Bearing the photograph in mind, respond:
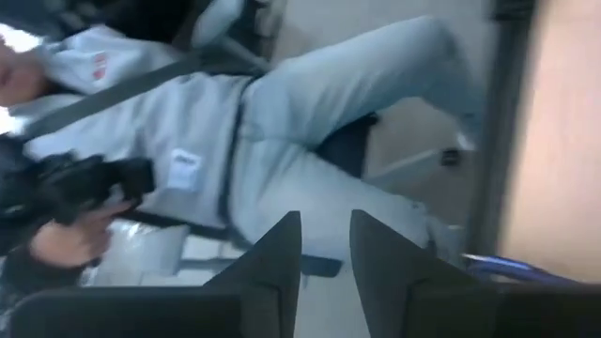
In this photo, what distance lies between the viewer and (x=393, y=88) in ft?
1.811

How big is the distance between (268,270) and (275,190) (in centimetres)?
49.2

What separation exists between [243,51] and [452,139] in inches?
28.59

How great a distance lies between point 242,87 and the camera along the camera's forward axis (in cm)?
64.7

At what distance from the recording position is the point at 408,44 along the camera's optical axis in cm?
52.9

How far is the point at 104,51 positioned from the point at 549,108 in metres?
0.691

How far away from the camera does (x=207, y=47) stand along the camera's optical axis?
731mm

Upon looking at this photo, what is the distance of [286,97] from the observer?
1.884ft

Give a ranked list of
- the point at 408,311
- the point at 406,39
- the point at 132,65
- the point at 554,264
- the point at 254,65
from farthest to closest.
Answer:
the point at 254,65, the point at 132,65, the point at 406,39, the point at 554,264, the point at 408,311

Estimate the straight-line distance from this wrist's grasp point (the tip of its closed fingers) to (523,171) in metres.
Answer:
0.099

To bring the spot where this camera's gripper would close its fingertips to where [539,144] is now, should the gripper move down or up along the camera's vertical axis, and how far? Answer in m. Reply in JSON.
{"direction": "up", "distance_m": 0.031}

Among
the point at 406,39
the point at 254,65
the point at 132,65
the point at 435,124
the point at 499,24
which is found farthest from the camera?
the point at 435,124

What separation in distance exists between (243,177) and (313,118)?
0.569 ft

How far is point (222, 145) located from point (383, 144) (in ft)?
2.685

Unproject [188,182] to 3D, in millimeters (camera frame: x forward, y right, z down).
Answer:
(607, -219, 23)

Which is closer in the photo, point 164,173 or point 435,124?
point 164,173

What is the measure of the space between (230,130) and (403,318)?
567 mm

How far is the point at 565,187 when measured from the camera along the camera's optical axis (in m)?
0.125

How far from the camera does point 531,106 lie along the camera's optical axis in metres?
0.141

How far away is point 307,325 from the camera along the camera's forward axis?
45.89 inches

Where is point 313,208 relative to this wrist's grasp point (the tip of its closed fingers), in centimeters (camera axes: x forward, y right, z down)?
(41.7, 1.6, 4.6)

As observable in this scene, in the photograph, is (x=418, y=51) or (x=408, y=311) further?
(x=418, y=51)

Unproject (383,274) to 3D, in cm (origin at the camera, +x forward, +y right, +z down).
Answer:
(7.5, 2.1, 2.5)

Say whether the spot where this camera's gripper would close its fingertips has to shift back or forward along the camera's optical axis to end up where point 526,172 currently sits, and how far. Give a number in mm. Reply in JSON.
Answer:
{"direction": "forward", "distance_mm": 28}

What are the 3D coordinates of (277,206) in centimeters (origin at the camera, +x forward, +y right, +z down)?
(54.8, -3.7, 6.2)

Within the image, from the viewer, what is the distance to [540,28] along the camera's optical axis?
0.146 meters
